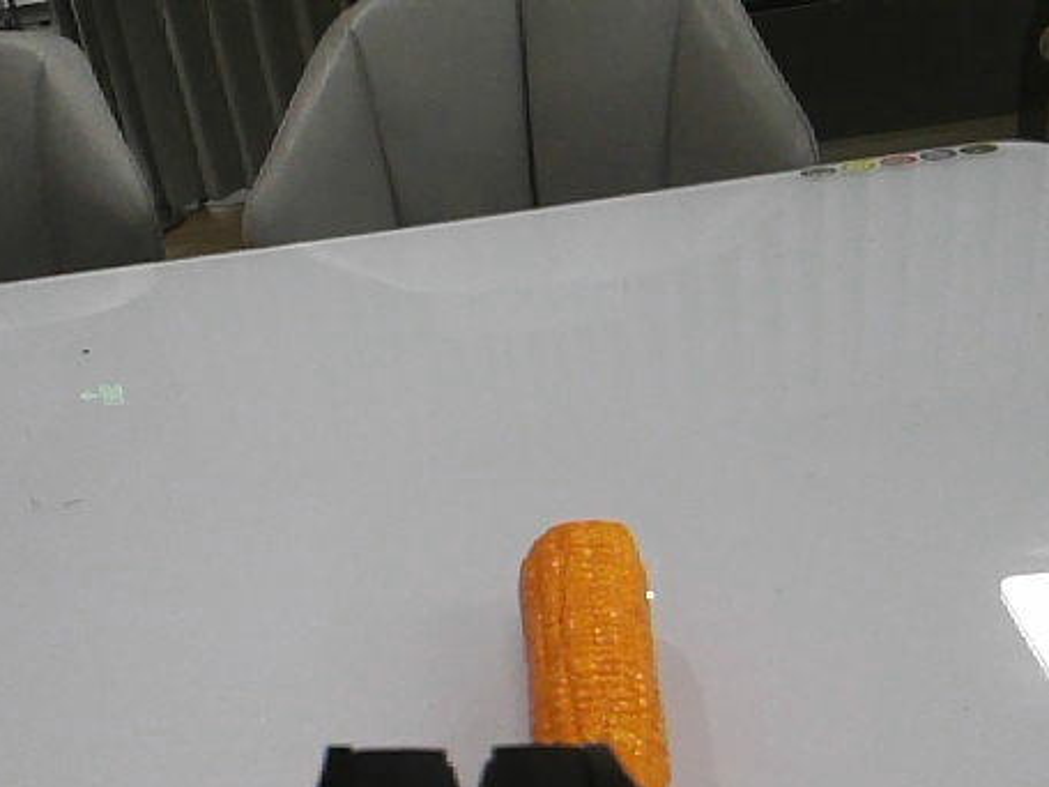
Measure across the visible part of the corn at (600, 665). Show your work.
Physical size ~ 3.7 cm
Endpoints: (529, 675), (655, 659)
Size in the image = sqrt((655 - 529)**2 + (675 - 659)**2) = 127 px
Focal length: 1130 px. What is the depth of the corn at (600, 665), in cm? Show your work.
Depth = focal length * physical size / size in the image = 1130 * 3.7 / 127 = 32.9 cm
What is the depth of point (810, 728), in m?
0.348
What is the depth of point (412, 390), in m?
0.612
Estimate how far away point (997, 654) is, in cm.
36.4
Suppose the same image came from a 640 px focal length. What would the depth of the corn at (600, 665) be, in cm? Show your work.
Depth = focal length * physical size / size in the image = 640 * 3.7 / 127 = 18.6 cm
